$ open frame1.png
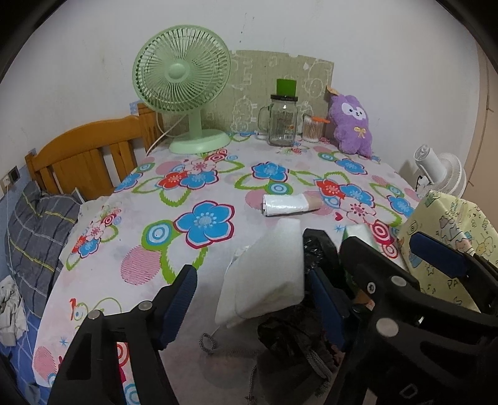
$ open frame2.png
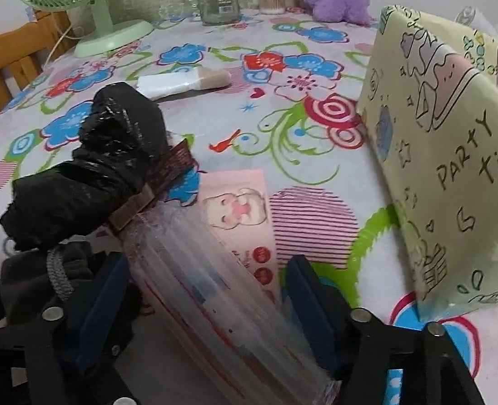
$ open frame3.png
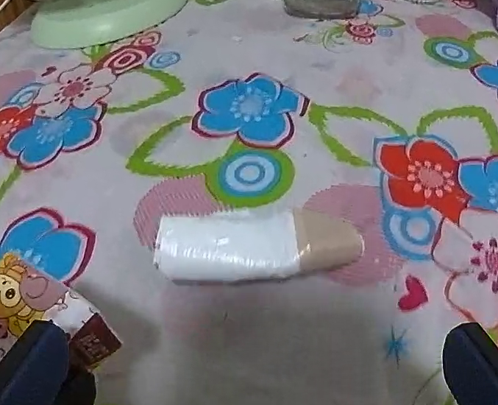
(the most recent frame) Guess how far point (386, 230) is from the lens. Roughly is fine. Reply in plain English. The distance from the camera to point (386, 230) is 22 cm.
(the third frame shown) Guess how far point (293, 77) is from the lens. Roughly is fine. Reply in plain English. From the look of it, point (293, 77) is 32 cm from the camera.
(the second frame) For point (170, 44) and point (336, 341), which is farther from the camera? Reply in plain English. Of the two, point (170, 44) and point (336, 341), the farther is point (170, 44).
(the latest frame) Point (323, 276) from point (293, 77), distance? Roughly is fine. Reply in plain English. Straight-line distance, point (323, 276) to point (293, 77): 17 cm.
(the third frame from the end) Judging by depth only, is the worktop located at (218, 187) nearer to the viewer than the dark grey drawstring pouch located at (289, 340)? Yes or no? no
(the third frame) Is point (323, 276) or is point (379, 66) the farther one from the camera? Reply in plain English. Of the pair point (323, 276) and point (379, 66), the one farther out is point (379, 66).
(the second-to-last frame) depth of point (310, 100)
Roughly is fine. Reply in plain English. Point (310, 100) has a depth from the camera of 24 cm.
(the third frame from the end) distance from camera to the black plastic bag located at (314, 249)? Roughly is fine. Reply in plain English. The range from the camera to the black plastic bag located at (314, 249) is 14 cm.
